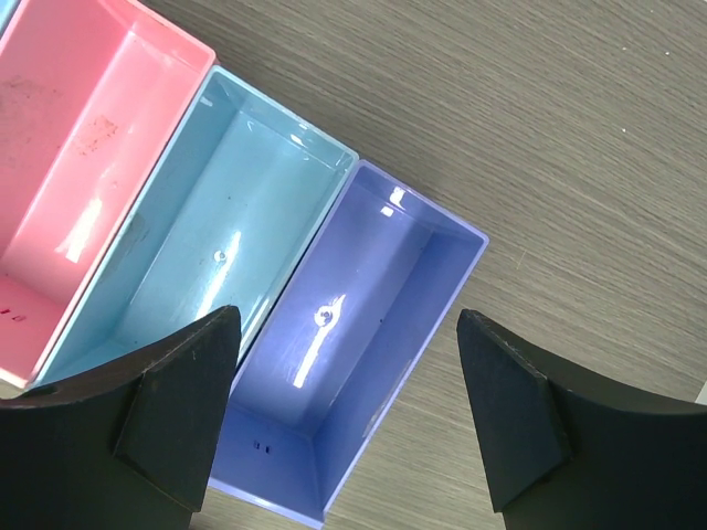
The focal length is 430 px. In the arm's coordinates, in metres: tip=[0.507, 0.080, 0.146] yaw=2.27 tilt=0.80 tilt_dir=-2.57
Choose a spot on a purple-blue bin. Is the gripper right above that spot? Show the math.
Purple-blue bin: pixel (389, 260)
Where the gripper would land: (324, 277)
Gap right in the image ≈ 0.041 m
Gap up in the image ≈ 0.011 m
Image right, in the arm's axes = (cos(yaw), sin(yaw)) = (cos(2.27), sin(2.27)) = (-0.644, 0.765)
Image up, in the arm's axes = (-sin(yaw), cos(yaw)) = (-0.765, -0.644)
Move = gap right · image right + gap up · image up = 0.041 · (-0.644, 0.765) + 0.011 · (-0.765, -0.644) = (-0.035, 0.024) m
New position = tip + move = (0.507, 0.080) + (-0.035, 0.024) = (0.472, 0.104) m
Length of the move = √((-0.035)² + 0.024²) = 0.042 m
Lined up (within 0.02 m)? 0.042 ≥ 0.02, so no
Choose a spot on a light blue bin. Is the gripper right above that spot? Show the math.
Light blue bin: pixel (244, 184)
Where the gripper would land: (324, 277)
Gap right in the image ≈ -0.047 m
Gap up in the image ≈ 0.056 m
Image right, in the arm's axes = (cos(yaw), sin(yaw)) = (cos(2.27), sin(2.27)) = (-0.644, 0.765)
Image up, in the arm's axes = (-sin(yaw), cos(yaw)) = (-0.765, -0.644)
Move = gap right · image right + gap up · image up = -0.047 · (-0.644, 0.765) + 0.056 · (-0.765, -0.644) = (-0.013, -0.072) m
New position = tip + move = (0.507, 0.080) + (-0.013, -0.072) = (0.494, 0.008) m
Length of the move = √((-0.013)² + (-0.072)²) = 0.073 m
Lined up (within 0.02 m)? 0.073 ≥ 0.02, so no
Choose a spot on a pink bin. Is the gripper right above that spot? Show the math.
Pink bin: pixel (102, 77)
Where the gripper would land: (324, 277)
Gap right in the image ≈ -0.124 m
Gap up in the image ≈ 0.115 m
Image right, in the arm's axes = (cos(yaw), sin(yaw)) = (cos(2.27), sin(2.27)) = (-0.644, 0.765)
Image up, in the arm's axes = (-sin(yaw), cos(yaw)) = (-0.765, -0.644)
Move = gap right · image right + gap up · image up = -0.124 · (-0.644, 0.765) + 0.115 · (-0.765, -0.644) = (-0.008, -0.169) m
New position = tip + move = (0.507, 0.080) + (-0.008, -0.169) = (0.499, -0.089) m
Length of the move = √((-0.008)² + (-0.169)²) = 0.169 m
Lined up (within 0.02 m)? 0.169 ≥ 0.02, so no
